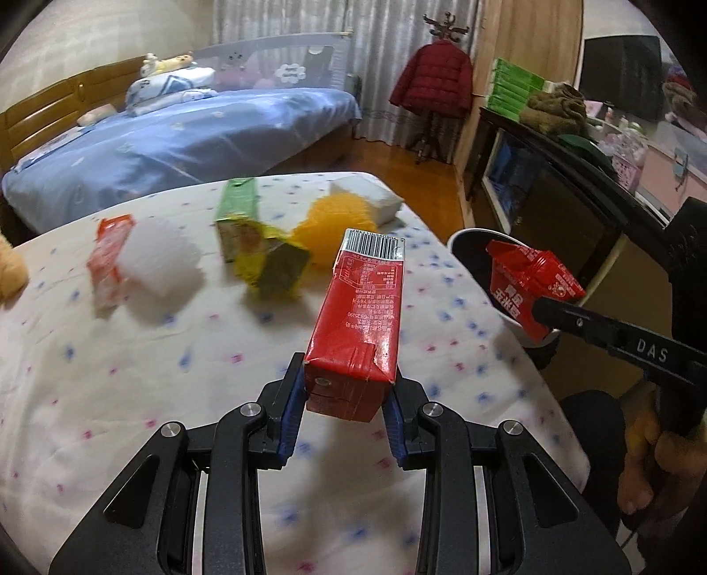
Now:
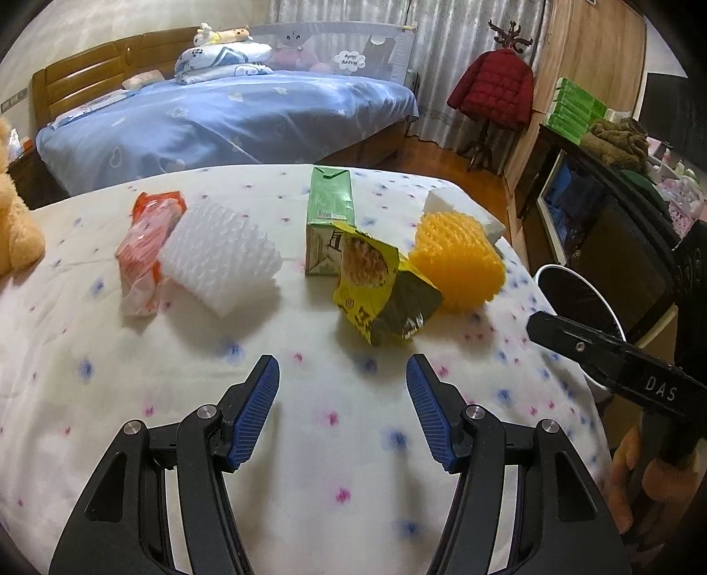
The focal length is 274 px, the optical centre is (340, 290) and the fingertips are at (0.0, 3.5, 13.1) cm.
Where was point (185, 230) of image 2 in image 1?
[136, 241]
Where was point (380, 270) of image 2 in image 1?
[257, 242]
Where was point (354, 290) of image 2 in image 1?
[244, 260]
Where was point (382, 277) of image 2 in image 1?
[258, 247]
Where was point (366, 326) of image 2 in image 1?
[255, 284]
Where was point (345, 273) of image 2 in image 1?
[239, 250]
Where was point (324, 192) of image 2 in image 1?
[232, 197]
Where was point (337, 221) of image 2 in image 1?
[236, 216]
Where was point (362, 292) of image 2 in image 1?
[248, 260]
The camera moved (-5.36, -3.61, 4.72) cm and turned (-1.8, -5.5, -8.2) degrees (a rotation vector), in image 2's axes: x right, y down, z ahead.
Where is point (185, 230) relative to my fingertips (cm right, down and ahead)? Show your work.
In image 1: (136, 241)
Lens distortion: too large to triangulate
Estimated depth ≈ 14.8 cm
Right of the camera ≈ -9.7 cm
Down from the camera ≈ -3.8 cm
From the fingertips = (right, down, depth) - fingertips = (-9.7, -3.8, 14.8) - (0.0, 3.5, 13.1) = (-9.7, -7.3, 1.7) cm
Would the fingertips close on that exact spot? no
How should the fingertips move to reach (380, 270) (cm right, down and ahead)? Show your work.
In image 1: (257, 242)
Lens distortion: small
With the camera's turn undone = (257, 242) rotated by (1.8, 5.5, 8.2) degrees = (293, 225)
Shift in x = 293 - 380 = -87 px
Pixels from centre = 293 - 340 = -47 px
Depth = (focal length · move right - pixels from centre · move ahead) / shift = (274 · (-5.36) - (-47) · 4.72) / (-87) = (-1468.64 - (-221.84)) / (-87) = -1246.8 / (-87) = 14.3 cm
Right of the camera = (x - centre x) · depth / focal length = (380 - 340) · 14.3 / 274 = 2.1 cm
Down from the camera = (y - centre y) · depth / focal length = (270 - 290) · 14.3 / 274 = -1.0 cm
From the fingertips = (right, down, depth) - fingertips = (2.1, -1.0, 14.3) - (0.0, 3.5, 13.1) = (2.1, -4.5, 1.2) cm
Would the fingertips close on that exact spot? no
